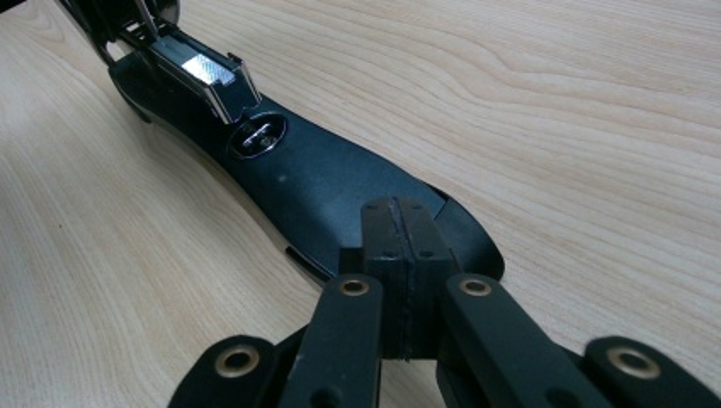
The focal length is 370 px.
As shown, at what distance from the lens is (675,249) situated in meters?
0.114

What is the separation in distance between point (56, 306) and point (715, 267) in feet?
0.748

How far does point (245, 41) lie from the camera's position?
23.8 centimetres

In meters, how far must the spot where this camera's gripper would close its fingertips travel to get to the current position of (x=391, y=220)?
0.022

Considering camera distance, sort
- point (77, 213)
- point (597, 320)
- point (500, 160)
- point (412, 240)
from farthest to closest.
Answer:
point (77, 213) → point (500, 160) → point (597, 320) → point (412, 240)

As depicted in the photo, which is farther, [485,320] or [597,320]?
[597,320]

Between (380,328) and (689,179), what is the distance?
0.132 meters

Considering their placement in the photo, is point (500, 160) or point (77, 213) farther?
point (77, 213)

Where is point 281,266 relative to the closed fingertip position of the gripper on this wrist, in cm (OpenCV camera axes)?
(-3.8, 1.7, 2.4)

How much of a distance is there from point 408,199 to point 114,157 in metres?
0.171

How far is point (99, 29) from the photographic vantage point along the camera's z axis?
7.06 inches

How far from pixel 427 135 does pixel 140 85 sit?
147 millimetres

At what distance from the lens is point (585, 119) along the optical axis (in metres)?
0.150

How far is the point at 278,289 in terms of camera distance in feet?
0.430

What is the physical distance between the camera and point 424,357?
0.078 m

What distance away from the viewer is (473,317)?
6.1 cm

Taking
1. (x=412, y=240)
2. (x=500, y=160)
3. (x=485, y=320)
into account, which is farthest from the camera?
(x=500, y=160)

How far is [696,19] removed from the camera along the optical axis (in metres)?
0.171

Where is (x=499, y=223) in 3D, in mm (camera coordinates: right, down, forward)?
(49, 7, 130)

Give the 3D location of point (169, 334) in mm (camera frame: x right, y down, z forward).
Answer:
(-67, 46, 129)

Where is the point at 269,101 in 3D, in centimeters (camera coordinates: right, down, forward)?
(-4.0, -4.5, 16.4)

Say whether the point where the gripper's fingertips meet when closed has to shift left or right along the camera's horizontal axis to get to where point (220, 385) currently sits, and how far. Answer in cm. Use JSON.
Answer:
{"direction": "left", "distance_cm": 2.8}

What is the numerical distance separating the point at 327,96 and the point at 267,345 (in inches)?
6.02

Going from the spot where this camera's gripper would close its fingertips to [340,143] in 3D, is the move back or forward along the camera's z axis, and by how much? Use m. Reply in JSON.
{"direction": "forward", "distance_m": 0.034}

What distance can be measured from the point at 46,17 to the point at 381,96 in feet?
1.138

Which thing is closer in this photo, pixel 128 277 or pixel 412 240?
pixel 412 240

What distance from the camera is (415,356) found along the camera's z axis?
0.256 ft
